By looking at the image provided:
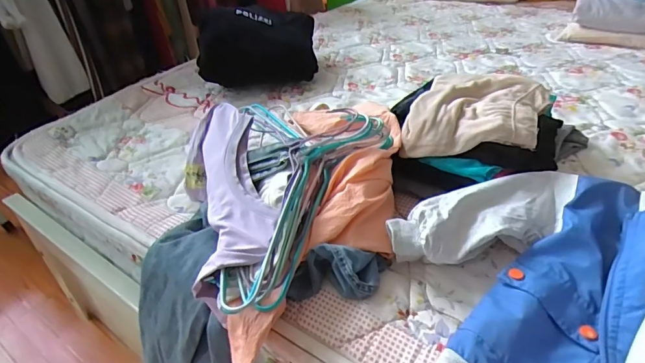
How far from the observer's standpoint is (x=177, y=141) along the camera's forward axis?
772 millimetres

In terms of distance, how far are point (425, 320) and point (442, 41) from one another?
0.97 metres

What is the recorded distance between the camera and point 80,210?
1.998ft

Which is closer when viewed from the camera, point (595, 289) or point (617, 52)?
point (595, 289)

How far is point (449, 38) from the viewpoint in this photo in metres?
1.23

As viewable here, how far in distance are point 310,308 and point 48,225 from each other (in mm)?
551

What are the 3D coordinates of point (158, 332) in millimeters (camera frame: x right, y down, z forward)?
(-212, 196, 539)

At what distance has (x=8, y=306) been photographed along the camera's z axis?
35.17 inches

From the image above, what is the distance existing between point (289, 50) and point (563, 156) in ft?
2.08

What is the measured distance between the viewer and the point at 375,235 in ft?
1.68

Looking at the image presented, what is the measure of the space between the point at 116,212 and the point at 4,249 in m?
0.44

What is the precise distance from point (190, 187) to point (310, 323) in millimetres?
288

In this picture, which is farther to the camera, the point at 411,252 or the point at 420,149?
the point at 420,149

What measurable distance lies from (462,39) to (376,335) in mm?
1034

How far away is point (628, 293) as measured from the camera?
416 mm

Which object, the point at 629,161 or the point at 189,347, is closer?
the point at 189,347

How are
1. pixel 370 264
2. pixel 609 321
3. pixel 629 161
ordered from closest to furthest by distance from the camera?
pixel 609 321
pixel 370 264
pixel 629 161

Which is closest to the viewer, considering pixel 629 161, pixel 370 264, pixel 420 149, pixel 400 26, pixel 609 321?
pixel 609 321

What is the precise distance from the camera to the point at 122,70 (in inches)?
43.58

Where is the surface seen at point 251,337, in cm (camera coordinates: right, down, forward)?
(-7.1, 15.6, 41.6)

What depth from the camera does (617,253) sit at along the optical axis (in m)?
0.46

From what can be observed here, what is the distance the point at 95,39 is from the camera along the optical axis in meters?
1.06

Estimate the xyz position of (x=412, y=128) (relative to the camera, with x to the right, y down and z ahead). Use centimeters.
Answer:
(12.7, -7.5, 58.8)
